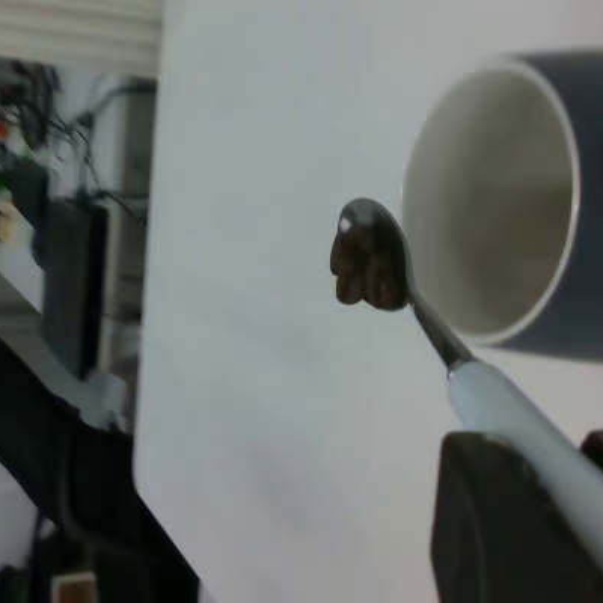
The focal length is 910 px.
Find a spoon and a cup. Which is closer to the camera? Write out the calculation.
Spoon: pixel (593, 505), depth ≈ 11.4 cm
Cup: pixel (535, 180), depth ≈ 26.6 cm
Compare the depths: 11.4 < 26.6
Closer: spoon
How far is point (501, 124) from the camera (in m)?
0.253
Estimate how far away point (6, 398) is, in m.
1.898
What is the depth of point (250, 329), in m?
0.601
